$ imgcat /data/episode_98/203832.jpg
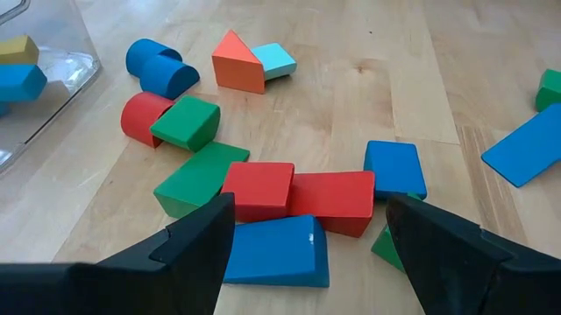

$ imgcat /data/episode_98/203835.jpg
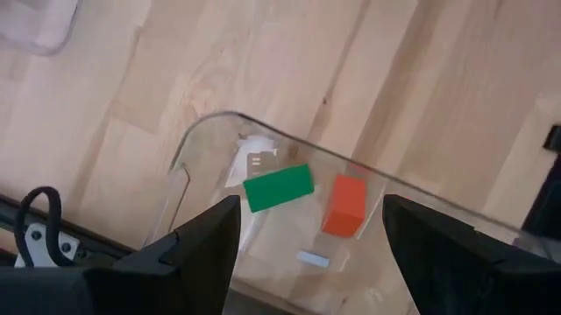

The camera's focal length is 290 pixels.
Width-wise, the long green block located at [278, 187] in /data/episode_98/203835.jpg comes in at 3.1 cm.
